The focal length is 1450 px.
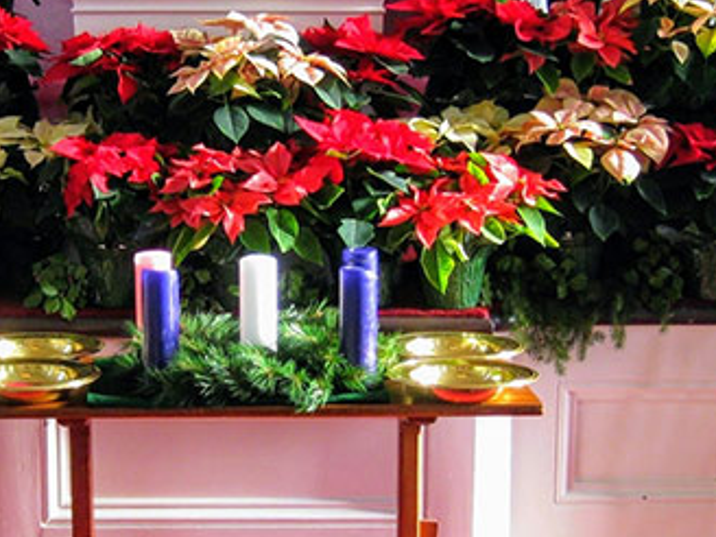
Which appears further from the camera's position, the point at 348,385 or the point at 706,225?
the point at 706,225

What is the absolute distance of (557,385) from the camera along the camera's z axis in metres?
3.33

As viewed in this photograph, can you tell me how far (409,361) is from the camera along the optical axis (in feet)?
8.87

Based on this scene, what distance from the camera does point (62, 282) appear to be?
307 cm

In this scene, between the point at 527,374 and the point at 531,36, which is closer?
the point at 527,374

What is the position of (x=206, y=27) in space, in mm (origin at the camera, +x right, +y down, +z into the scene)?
(-334, -530, 3172)

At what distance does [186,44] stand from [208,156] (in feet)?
0.97

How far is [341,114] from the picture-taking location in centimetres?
294

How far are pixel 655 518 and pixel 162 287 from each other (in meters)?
1.44

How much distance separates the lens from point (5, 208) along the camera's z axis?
3071 mm

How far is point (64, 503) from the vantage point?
3.13 m

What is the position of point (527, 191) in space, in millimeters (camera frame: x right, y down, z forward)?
(337, -155, 2936)

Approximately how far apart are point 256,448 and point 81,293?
508mm

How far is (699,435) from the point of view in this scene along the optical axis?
11.1ft

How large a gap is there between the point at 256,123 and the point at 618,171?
29.8 inches

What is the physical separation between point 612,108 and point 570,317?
1.56 ft

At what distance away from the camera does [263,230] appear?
2.91m

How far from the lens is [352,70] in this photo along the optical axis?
3.11m

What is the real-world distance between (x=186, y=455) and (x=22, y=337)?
0.52 metres

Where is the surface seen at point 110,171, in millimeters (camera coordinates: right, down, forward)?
(-486, -190, 2819)

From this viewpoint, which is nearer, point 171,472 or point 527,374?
point 527,374
